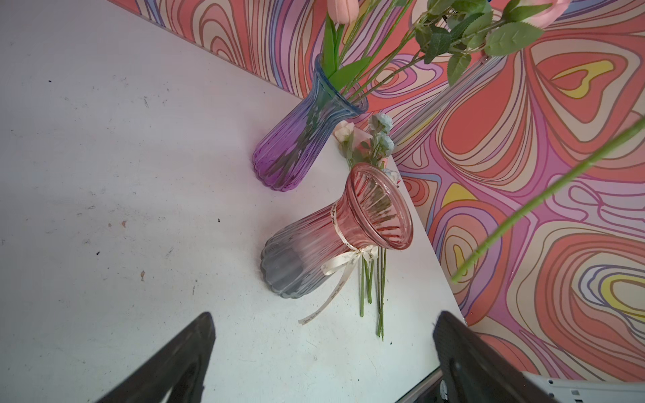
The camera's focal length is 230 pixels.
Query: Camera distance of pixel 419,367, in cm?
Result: 46.7 centimeters
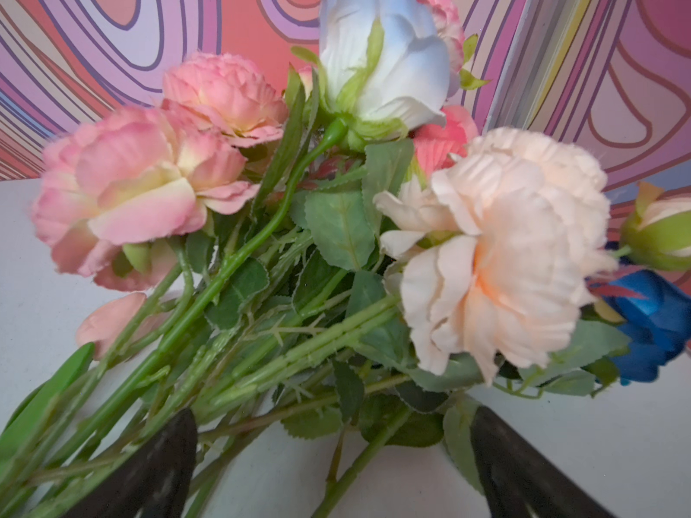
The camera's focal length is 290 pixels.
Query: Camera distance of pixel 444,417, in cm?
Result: 15.7 centimeters
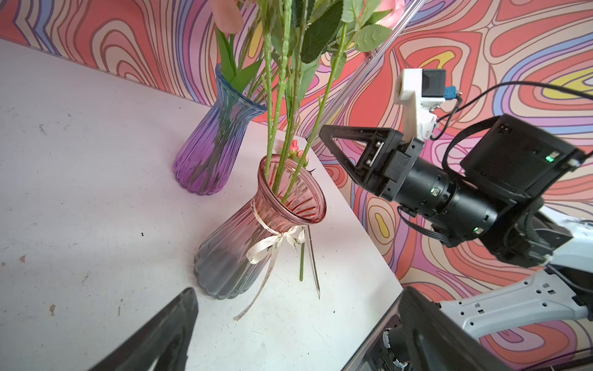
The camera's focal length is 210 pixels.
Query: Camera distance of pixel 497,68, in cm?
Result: 61.6 centimeters
